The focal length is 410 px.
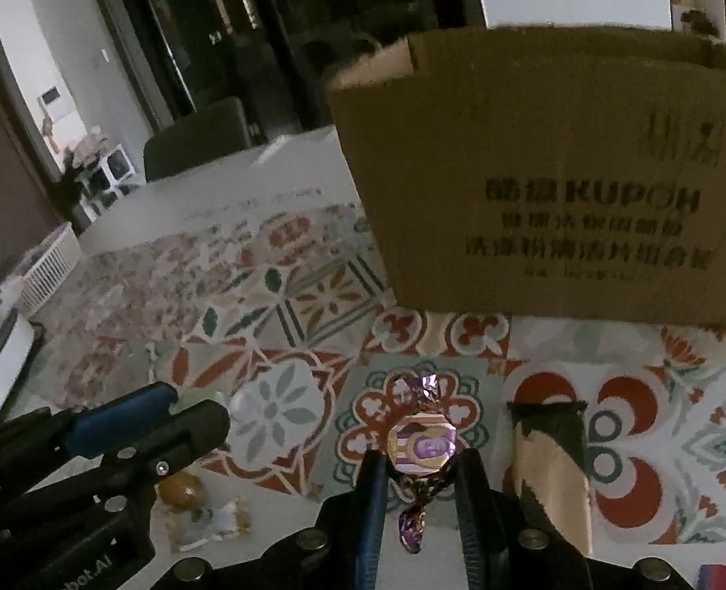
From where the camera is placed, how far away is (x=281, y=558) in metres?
0.06

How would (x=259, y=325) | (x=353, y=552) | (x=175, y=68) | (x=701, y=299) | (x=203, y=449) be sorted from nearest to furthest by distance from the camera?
(x=353, y=552)
(x=203, y=449)
(x=701, y=299)
(x=259, y=325)
(x=175, y=68)

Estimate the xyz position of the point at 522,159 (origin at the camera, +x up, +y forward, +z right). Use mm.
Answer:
(60, 160, 66)

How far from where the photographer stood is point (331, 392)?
0.775 feet

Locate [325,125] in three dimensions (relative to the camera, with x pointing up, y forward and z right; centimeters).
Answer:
(70.6, 160.1, -17.0)

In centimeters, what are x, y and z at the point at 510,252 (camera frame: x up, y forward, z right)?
(2.3, 19.9, 7.4)

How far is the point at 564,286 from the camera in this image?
20.0 centimetres

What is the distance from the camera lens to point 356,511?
0.08m

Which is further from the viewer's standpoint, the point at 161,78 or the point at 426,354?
the point at 161,78

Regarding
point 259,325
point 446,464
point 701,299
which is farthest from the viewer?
point 259,325

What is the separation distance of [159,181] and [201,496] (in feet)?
2.94

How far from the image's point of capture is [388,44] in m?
1.27

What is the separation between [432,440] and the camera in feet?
0.35

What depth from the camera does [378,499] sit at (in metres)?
0.08

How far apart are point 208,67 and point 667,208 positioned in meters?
1.95

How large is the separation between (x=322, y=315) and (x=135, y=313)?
10.19 inches

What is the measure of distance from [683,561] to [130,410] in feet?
0.79

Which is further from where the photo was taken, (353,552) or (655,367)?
(655,367)

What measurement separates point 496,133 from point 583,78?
4.5 centimetres

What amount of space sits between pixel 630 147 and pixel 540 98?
42 millimetres

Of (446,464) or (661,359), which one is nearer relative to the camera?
(446,464)

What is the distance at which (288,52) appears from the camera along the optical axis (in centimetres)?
140.8

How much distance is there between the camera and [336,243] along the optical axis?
360 millimetres
